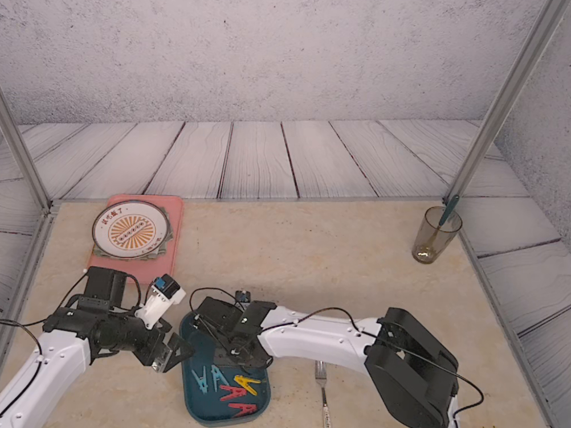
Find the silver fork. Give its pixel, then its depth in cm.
(321, 376), 90.5 cm
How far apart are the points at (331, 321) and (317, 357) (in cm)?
5.2
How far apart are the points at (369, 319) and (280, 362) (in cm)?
39.9
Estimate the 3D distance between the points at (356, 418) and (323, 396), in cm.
7.2
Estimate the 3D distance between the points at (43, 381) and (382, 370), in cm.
40.4
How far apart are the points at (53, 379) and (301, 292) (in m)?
0.655
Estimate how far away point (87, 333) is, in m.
0.575
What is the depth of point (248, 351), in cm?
65.4
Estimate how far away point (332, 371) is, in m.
0.915
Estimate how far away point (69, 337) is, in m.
0.572
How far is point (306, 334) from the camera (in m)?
0.584
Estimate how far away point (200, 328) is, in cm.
73.2
